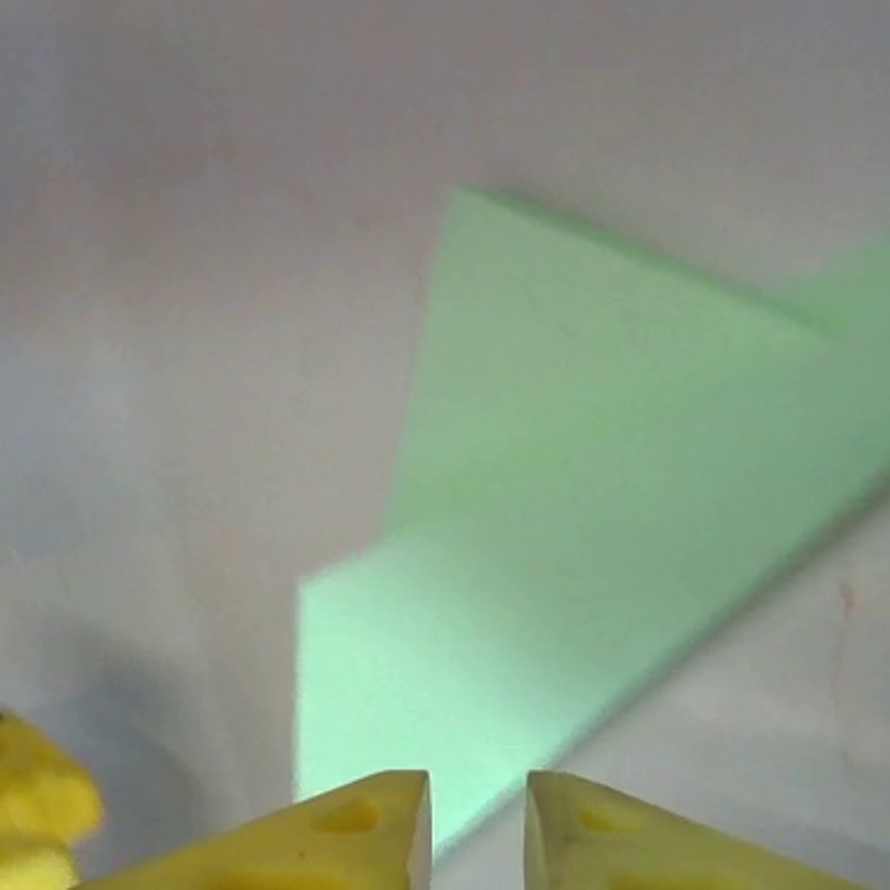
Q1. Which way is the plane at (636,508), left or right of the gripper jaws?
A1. Right

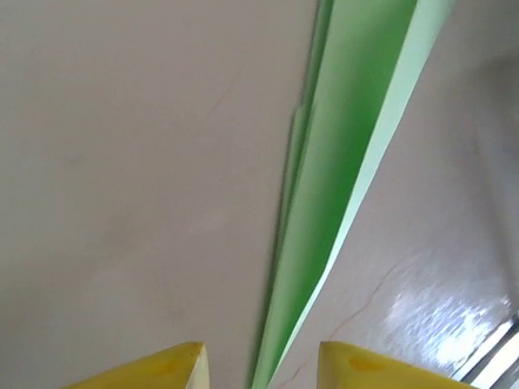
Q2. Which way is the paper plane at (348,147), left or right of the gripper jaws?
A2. Right

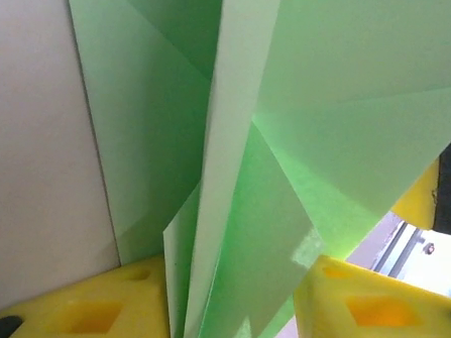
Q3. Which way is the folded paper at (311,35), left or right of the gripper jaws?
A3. Right

